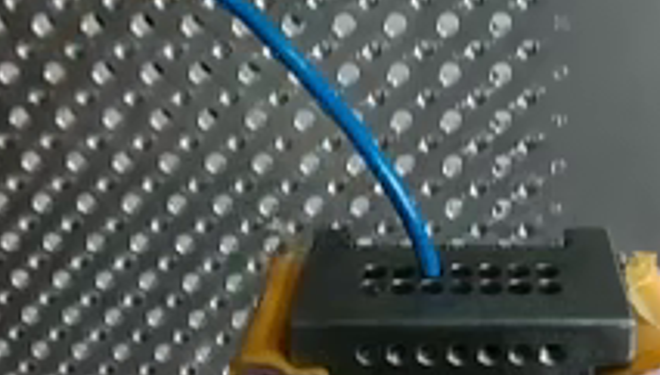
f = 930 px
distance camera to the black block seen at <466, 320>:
4.4 in.
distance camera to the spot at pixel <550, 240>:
15.2 in.
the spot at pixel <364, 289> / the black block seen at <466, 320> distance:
0.6 in.
